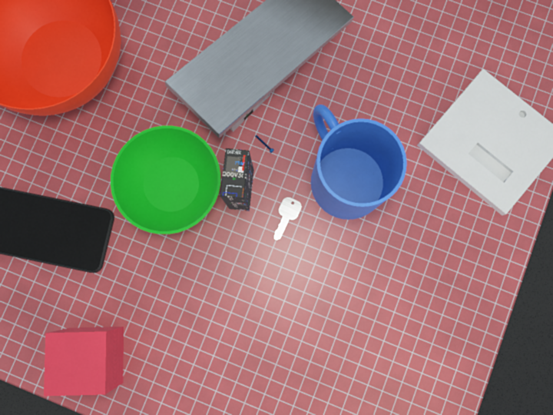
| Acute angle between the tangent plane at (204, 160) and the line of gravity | 39° |
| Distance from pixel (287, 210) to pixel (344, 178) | 0.073 metres |
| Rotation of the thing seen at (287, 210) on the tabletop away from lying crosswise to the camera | 65° |
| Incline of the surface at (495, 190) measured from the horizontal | 0° |
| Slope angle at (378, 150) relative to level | 90° |
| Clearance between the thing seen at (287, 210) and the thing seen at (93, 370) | 0.189 metres |
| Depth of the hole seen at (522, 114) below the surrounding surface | 0.005 metres |
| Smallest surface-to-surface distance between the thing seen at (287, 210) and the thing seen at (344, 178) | 0.017 metres |
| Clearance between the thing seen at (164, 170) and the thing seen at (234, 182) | 0.009 metres |
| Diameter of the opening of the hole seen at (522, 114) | 0.008 metres |
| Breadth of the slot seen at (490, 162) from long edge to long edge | 0.017 metres |
